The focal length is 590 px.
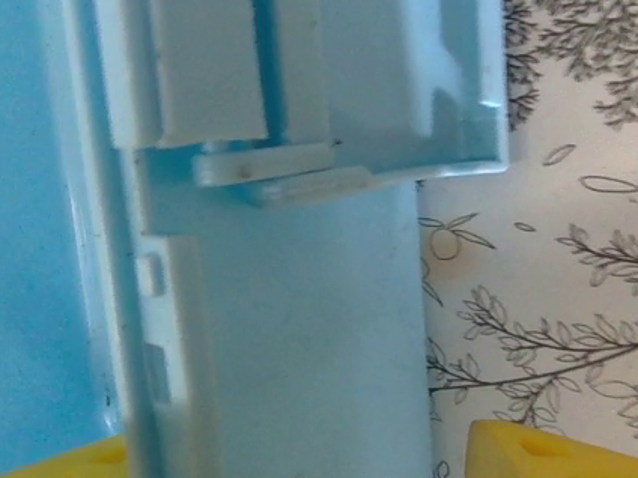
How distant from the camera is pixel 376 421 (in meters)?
0.114

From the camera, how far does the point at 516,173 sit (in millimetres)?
107

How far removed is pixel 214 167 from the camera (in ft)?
0.223

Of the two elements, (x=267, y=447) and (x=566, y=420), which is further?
(x=566, y=420)

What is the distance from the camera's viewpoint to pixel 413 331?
0.397 ft

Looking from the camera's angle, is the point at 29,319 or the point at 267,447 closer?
the point at 267,447

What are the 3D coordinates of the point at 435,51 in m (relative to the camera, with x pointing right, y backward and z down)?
(0.022, -0.108, -0.035)

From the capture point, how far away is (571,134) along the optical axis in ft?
0.328

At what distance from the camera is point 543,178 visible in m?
0.104

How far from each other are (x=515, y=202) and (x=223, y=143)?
62mm

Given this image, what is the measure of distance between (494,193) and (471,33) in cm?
3.0

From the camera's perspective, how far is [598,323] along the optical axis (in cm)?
10.3

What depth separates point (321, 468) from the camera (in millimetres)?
100

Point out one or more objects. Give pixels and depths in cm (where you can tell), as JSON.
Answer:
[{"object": "blue clasp-like fitting", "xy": [330, 18]}, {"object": "box", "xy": [300, 364], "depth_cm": 9.3}]

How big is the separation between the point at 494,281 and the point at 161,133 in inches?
2.99

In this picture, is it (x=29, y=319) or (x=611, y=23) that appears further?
(x=29, y=319)

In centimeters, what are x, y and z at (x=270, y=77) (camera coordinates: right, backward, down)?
(-0.6, -7.4, -2.0)

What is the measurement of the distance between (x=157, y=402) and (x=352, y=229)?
1.79 inches
